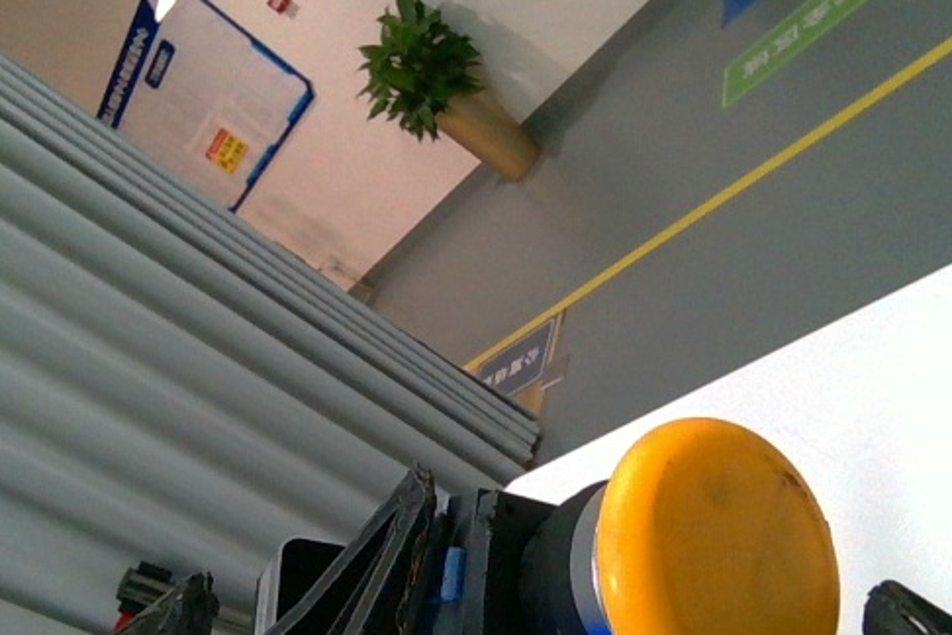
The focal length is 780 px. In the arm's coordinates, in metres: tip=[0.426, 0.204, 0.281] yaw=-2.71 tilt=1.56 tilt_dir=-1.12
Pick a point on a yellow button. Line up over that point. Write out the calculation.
Yellow button: at (721, 575)
Spot straight below the gripper: (566, 628)
Error right in the picture ≈ 0.021 m
Error up in the picture ≈ -0.006 m (measured parallel to the ground, though from here the point appears above the landing spot)
Picture right, in the arm's axes = (cos(yaw), sin(yaw)) = (cos(-2.71), sin(-2.71)) = (-0.908, -0.418)
Picture up, in the arm's axes = (-sin(yaw), cos(yaw)) = (0.418, -0.908)
Move = error right · picture right + error up · picture up = 0.021 · (-0.908, -0.418) + (-0.006) · (0.418, -0.908) = (-0.022, -0.003) m
Goal = tip + move = (0.426, 0.204) + (-0.022, -0.003) = (0.404, 0.201) m
Distance to move = √((-0.022)² + (-0.003)²) = 0.022 m
Lined up before moving (within 0.02 m)? 0.022 ≥ 0.02, so no
